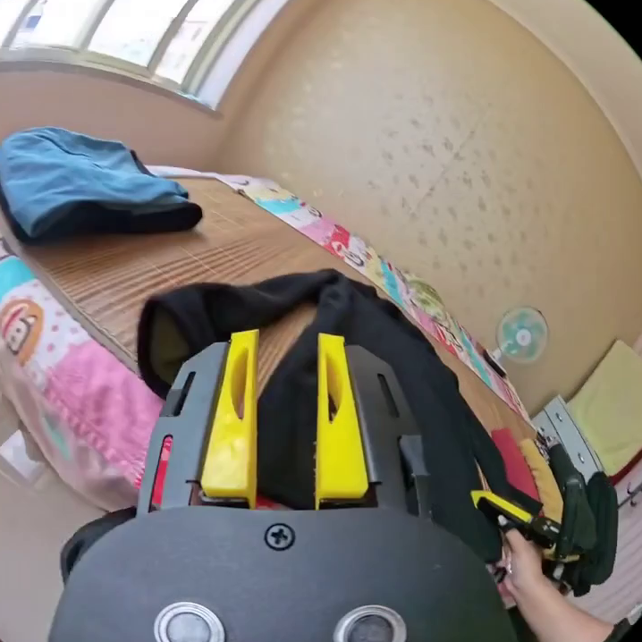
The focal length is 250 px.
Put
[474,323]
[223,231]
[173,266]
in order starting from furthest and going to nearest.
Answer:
[474,323] → [223,231] → [173,266]

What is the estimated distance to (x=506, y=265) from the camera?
1462 millimetres

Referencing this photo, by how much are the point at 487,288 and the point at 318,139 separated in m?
1.488

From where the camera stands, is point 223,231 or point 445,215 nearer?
point 223,231

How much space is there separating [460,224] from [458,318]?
2.102 feet

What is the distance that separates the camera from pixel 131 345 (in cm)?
21.5

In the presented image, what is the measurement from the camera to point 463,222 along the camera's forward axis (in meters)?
1.435

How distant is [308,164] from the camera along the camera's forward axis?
148.9 centimetres

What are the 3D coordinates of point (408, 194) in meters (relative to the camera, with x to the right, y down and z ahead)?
(0.560, -0.795, 1.449)

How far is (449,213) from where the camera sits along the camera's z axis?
1437 millimetres

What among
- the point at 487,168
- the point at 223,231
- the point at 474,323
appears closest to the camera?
the point at 223,231

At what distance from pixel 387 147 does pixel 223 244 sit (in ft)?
4.650

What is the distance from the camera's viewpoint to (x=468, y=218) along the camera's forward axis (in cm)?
142.1

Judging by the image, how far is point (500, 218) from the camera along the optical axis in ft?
4.471

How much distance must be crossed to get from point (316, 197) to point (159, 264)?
1.453 metres

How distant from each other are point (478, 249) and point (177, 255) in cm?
173.5

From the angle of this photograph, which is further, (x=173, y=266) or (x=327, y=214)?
(x=327, y=214)

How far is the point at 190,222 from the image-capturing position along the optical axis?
0.430 meters

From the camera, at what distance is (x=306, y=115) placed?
4.435ft

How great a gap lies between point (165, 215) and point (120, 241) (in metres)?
0.095

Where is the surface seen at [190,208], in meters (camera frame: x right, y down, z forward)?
(-0.236, -0.214, 0.407)

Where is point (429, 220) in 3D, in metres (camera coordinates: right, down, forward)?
(0.701, -0.643, 1.482)

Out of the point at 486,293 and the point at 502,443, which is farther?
the point at 486,293
